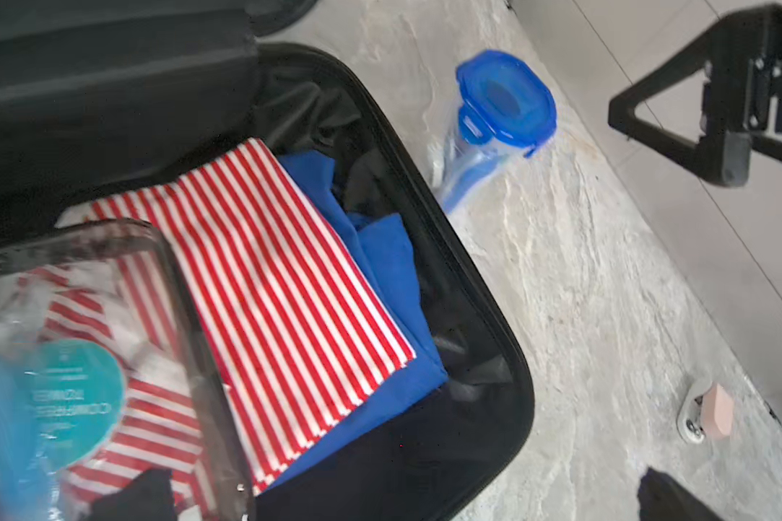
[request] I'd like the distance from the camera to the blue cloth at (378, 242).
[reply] 349 millimetres
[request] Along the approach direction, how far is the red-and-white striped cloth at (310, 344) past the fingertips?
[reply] 185 millimetres
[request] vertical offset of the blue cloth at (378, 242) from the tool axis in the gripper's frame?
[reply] 88 millimetres down
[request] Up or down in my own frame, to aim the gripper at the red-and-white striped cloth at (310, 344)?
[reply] down
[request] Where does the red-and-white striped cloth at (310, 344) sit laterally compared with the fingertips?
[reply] 60 millimetres to the left
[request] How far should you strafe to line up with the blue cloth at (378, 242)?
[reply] 17 millimetres to the left
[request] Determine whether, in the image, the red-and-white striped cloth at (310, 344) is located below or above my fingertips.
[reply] above
